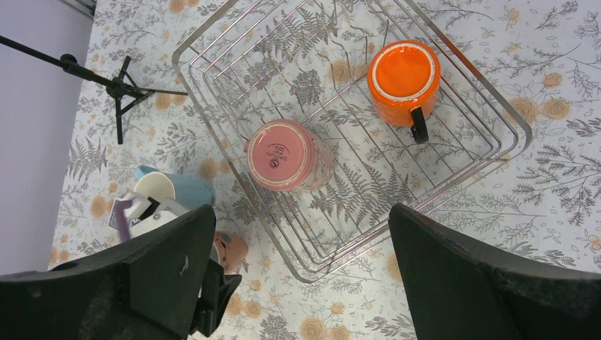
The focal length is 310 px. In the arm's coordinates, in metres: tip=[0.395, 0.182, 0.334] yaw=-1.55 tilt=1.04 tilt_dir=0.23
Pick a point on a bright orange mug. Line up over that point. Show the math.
Bright orange mug: pixel (403, 74)
Spot straight below the gripper: (375, 211)
Gap right in the picture ≈ 0.049 m
Gap up in the picture ≈ 0.159 m
Picture right, in the arm's axes = (cos(yaw), sin(yaw)) = (cos(-1.55), sin(-1.55)) = (0.021, -1.000)
Picture up, in the arm's axes = (-sin(yaw), cos(yaw)) = (1.000, 0.021)
Move = gap right * picture right + gap up * picture up = 0.049 * (0.021, -1.000) + 0.159 * (1.000, 0.021) = (0.160, -0.046) m
Goal = tip + move = (0.395, 0.182) + (0.160, -0.046) = (0.555, 0.136) m
Distance to move = sqrt(0.160^2 + (-0.046)^2) = 0.166 m
Already lined up (within 0.02 m)? 0.166 >= 0.02, so no
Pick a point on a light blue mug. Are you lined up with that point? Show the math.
Light blue mug: pixel (161, 185)
Spot straight below the gripper: (375, 211)
Gap right in the picture ≈ -0.307 m
Gap up in the picture ≈ 0.039 m
Picture right, in the arm's axes = (cos(yaw), sin(yaw)) = (cos(-1.55), sin(-1.55)) = (0.021, -1.000)
Picture up, in the arm's axes = (-sin(yaw), cos(yaw)) = (1.000, 0.021)
Move = gap right * picture right + gap up * picture up = -0.307 * (0.021, -1.000) + 0.039 * (1.000, 0.021) = (0.033, 0.308) m
Goal = tip + move = (0.395, 0.182) + (0.033, 0.308) = (0.428, 0.490) m
Distance to move = sqrt(0.033^2 + 0.308^2) = 0.310 m
Lined up (within 0.02 m)? 0.310 >= 0.02, so no
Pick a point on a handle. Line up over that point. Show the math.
Handle: pixel (418, 129)
Spot straight below the gripper: (375, 211)
Gap right in the picture ≈ 0.064 m
Gap up in the picture ≈ 0.099 m
Picture right, in the arm's axes = (cos(yaw), sin(yaw)) = (cos(-1.55), sin(-1.55)) = (0.021, -1.000)
Picture up, in the arm's axes = (-sin(yaw), cos(yaw)) = (1.000, 0.021)
Move = gap right * picture right + gap up * picture up = 0.064 * (0.021, -1.000) + 0.099 * (1.000, 0.021) = (0.100, -0.062) m
Goal = tip + move = (0.395, 0.182) + (0.100, -0.062) = (0.495, 0.120) m
Distance to move = sqrt(0.100^2 + (-0.062)^2) = 0.118 m
Already lined up (within 0.02 m)? 0.118 >= 0.02, so no
